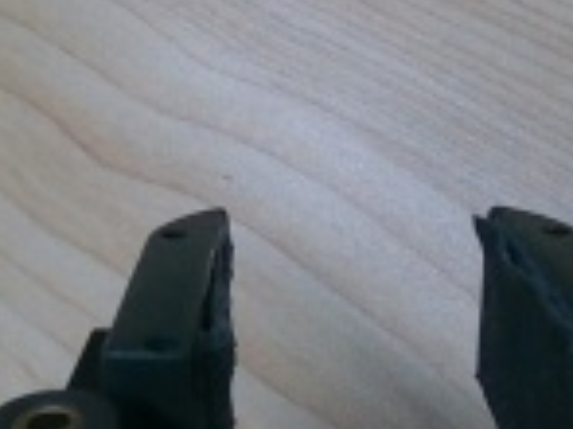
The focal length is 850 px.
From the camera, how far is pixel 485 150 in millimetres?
146

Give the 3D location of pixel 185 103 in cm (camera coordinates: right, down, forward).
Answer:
(-1.9, -2.1, 16.0)

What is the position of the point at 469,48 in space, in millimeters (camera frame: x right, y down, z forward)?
(34, -30, 156)

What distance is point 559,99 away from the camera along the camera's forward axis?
14.8 cm

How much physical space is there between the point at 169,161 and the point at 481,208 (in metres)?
0.056

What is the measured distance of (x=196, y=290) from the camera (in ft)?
0.267

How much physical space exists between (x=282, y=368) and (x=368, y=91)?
5.4 cm

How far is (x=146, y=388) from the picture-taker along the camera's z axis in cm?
7.1

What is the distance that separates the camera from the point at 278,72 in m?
0.160

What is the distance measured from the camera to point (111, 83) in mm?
165

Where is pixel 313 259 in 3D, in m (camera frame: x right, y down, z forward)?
(0.005, 0.007, 0.141)

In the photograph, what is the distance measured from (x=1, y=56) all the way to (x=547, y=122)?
4.23 inches

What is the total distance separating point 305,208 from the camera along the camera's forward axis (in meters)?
0.146

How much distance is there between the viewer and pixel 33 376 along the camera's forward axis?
5.46 inches

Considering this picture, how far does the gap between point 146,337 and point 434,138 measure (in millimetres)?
88

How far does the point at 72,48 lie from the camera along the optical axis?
170 mm

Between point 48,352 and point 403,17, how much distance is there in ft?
0.292

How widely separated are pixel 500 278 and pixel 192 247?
33mm
